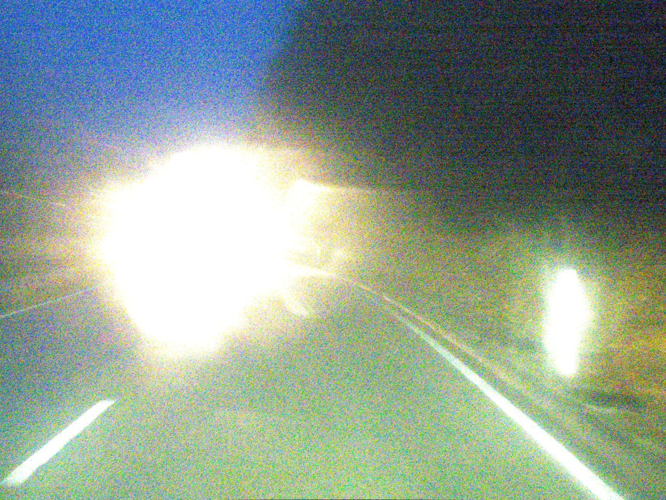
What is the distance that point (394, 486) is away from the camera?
8.54m

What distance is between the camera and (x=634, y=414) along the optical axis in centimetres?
1123

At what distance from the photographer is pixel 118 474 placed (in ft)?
28.6

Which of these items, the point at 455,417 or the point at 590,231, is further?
the point at 590,231

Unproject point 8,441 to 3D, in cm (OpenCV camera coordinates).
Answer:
(-230, 135, 1011)

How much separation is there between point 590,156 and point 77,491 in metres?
22.6

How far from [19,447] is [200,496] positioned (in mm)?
2104

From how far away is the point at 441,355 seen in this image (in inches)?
671

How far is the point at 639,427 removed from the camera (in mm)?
10458

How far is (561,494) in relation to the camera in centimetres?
826

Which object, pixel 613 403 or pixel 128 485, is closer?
pixel 128 485

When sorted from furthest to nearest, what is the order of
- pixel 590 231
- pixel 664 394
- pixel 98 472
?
pixel 590 231 → pixel 664 394 → pixel 98 472

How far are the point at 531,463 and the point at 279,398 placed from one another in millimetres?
3983

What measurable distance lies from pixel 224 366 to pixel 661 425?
6.37 meters

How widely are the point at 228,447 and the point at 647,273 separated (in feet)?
41.8

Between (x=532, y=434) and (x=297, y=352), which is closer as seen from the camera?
(x=532, y=434)

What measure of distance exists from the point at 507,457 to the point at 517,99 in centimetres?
3202

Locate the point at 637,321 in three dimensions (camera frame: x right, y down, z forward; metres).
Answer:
(3.90, 0.92, 18.28)

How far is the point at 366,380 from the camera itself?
14.2m

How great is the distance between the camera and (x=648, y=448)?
9.54m

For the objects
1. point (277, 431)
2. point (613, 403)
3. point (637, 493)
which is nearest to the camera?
point (637, 493)

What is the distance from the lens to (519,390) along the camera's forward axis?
13602 millimetres

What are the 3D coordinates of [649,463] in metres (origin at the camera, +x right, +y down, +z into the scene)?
(1.92, 1.29, 8.67)
